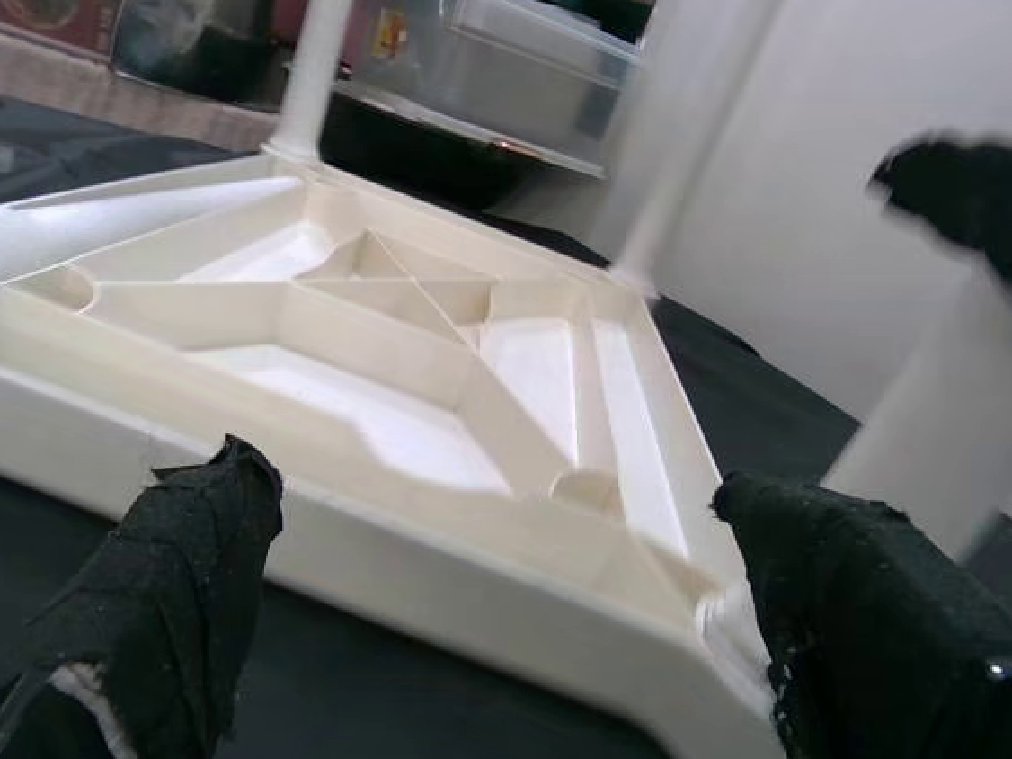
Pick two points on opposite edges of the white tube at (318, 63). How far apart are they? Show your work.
Real size ≈ 3.1 cm
Edge pixels: (293, 58), (336, 68)
Size in pixels = √((336 - 293)² + (68 - 58)²) = 44 px
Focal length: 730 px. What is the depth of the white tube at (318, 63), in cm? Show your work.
Distance = focal length × real size / size in pixels = 730 × 3.1 / 44 = 51.4 cm
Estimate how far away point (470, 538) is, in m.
0.171
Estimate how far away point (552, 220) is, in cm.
85.1
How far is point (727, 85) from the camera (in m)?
0.515
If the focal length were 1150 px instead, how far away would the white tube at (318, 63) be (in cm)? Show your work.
Distance = focal length × real size / size in pixels = 1150 × 3.1 / 44 = 81.0 cm
